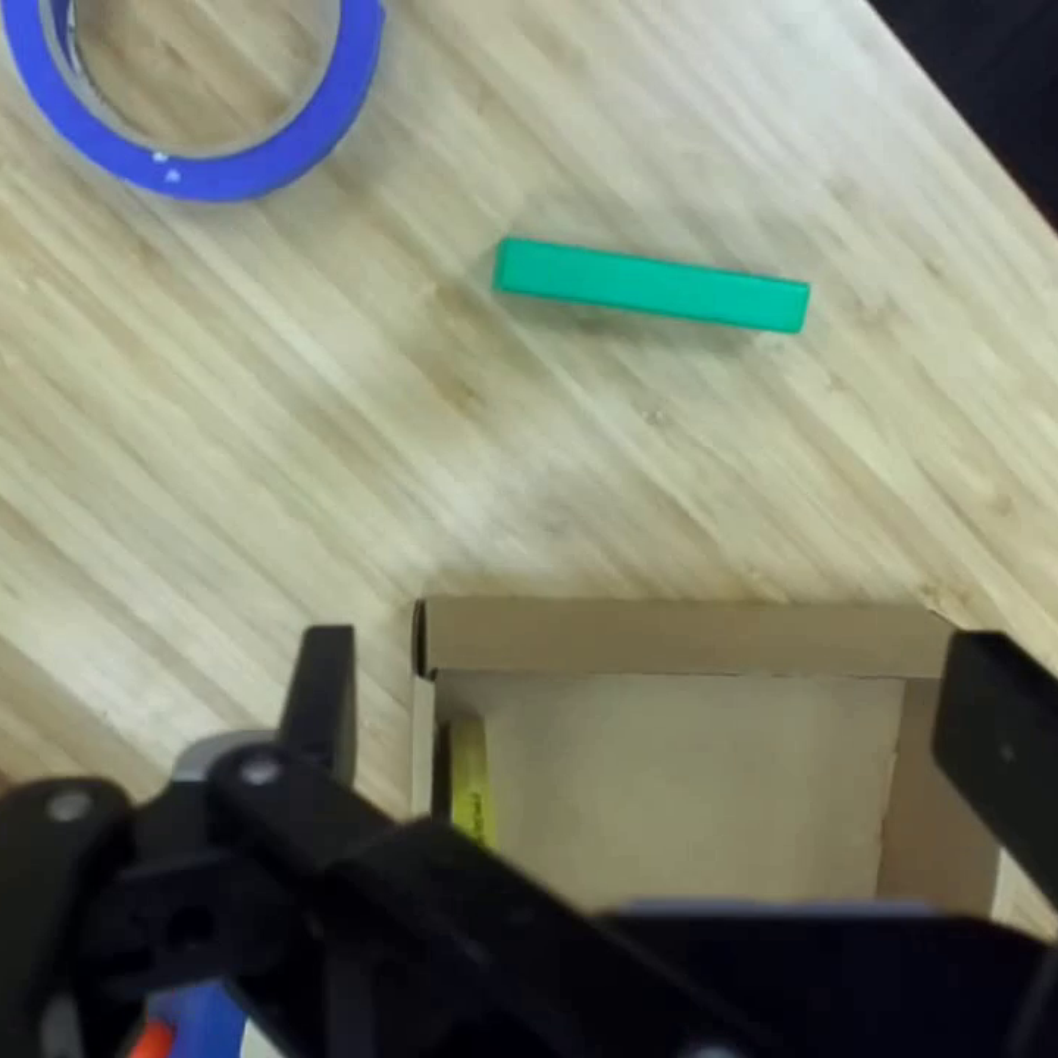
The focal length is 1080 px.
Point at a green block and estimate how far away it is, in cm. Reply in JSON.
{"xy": [542, 269], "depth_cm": 30.7}
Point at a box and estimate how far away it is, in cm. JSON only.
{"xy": [706, 729], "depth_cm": 37.7}
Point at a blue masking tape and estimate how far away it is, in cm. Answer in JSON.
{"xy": [222, 178], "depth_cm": 30.1}
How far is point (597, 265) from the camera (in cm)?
30.7
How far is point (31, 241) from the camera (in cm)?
32.8
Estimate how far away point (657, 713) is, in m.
0.375
